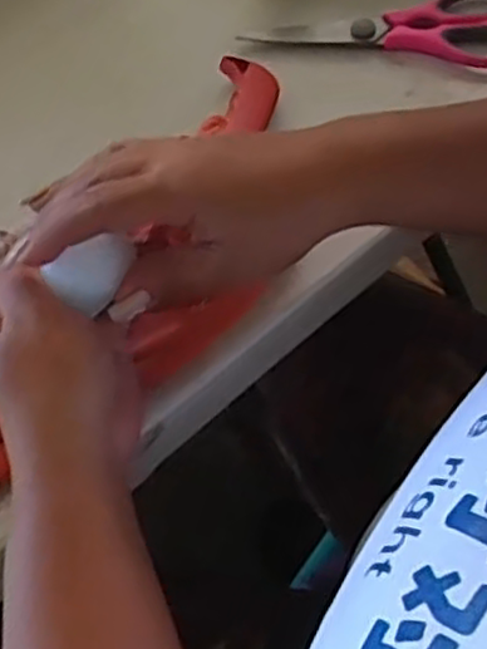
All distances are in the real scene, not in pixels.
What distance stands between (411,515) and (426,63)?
0.341m

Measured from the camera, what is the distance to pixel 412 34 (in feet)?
1.720

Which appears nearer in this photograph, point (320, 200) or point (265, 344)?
point (320, 200)

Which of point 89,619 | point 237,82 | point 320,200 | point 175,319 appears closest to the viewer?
point 89,619

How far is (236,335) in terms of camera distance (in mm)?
431

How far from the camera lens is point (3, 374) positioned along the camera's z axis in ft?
1.106

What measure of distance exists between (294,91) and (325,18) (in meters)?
0.080

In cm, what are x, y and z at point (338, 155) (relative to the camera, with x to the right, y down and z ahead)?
(4.2, -7.6, 35.6)

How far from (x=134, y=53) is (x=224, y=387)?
24.6cm

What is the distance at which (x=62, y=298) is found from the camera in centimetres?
36.2

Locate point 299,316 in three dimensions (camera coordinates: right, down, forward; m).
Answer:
(0.031, -0.005, 0.450)

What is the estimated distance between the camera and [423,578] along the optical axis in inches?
10.42

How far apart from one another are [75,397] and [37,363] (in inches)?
0.81

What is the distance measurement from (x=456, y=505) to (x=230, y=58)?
0.348 metres

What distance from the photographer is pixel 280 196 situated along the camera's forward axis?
350mm

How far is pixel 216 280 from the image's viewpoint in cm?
36.2

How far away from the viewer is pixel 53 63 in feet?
1.784

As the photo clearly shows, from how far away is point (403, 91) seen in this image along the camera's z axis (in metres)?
0.515

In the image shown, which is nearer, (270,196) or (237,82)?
(270,196)

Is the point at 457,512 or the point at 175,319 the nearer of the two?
the point at 457,512

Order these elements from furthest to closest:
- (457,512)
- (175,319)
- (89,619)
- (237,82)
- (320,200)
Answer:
1. (237,82)
2. (175,319)
3. (320,200)
4. (89,619)
5. (457,512)

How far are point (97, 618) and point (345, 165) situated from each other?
0.679ft

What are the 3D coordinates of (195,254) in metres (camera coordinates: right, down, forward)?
(-0.021, -0.031, 0.355)
